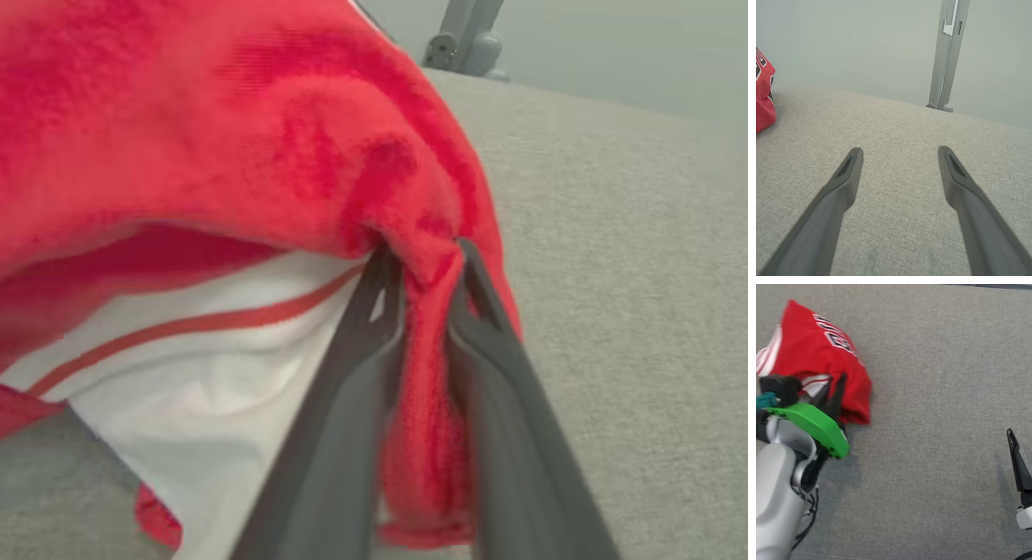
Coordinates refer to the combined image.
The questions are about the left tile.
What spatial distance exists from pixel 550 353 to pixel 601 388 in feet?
0.085

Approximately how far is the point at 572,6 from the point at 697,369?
0.484m

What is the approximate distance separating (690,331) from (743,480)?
0.069 metres

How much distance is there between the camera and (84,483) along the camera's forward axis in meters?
0.161

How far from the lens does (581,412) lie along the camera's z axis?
0.211 m

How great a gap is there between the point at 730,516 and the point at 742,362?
8.0cm

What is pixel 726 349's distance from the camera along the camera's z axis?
24.9 centimetres

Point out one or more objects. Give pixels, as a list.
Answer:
- garment [73,104]

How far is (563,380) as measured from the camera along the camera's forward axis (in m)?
0.217

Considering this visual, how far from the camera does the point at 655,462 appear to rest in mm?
207

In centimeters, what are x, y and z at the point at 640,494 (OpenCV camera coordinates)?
(10.1, 8.1, 19.8)

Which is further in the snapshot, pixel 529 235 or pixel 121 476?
pixel 529 235

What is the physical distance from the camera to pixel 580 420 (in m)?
0.209

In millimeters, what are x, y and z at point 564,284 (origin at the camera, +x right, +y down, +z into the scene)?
(91, 2, 247)

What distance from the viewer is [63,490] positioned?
0.158 metres

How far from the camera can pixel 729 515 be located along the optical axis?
0.201 metres
